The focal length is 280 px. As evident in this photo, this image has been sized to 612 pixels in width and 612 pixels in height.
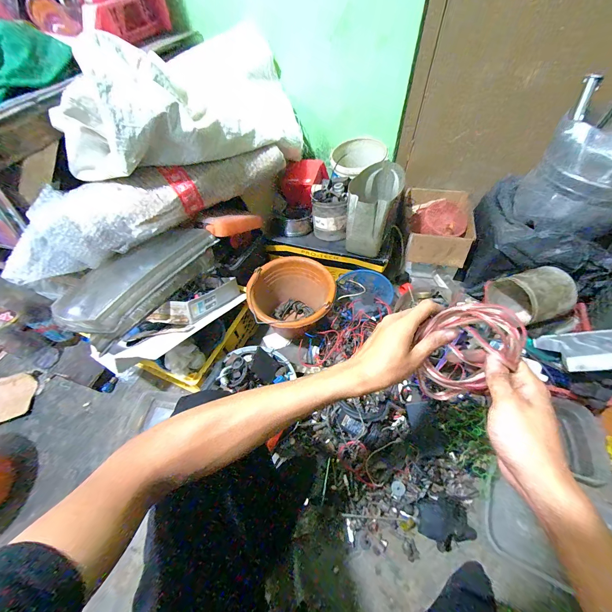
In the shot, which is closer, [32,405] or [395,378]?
[395,378]

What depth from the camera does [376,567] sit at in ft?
1.865

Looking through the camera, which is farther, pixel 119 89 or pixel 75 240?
pixel 75 240

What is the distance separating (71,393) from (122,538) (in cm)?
76.2

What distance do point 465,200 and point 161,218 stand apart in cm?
99.4

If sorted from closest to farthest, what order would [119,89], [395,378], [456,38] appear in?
[395,378], [119,89], [456,38]

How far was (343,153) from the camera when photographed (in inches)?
35.39

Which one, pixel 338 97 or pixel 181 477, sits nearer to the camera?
pixel 181 477

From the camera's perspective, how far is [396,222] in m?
0.921

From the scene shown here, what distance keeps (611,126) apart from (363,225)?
670 millimetres

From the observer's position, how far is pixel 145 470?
24.8 centimetres

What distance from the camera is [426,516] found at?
0.591 metres

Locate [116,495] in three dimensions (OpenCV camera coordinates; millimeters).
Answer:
(-156, 157, 230)

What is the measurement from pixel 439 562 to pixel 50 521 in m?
0.691

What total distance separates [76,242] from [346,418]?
695mm

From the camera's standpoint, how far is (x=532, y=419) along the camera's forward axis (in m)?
0.235

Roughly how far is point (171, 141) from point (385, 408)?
2.481 ft

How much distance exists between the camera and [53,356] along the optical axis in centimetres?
83.1

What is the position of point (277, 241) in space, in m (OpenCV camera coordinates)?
(-0.095, -0.217, 0.932)

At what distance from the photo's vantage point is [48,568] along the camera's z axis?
18.0 centimetres

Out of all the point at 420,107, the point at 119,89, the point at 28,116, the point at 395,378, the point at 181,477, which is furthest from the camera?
the point at 420,107

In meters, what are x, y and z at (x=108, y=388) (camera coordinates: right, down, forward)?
(-0.562, 0.233, 0.792)

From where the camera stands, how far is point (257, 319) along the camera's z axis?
2.348 ft
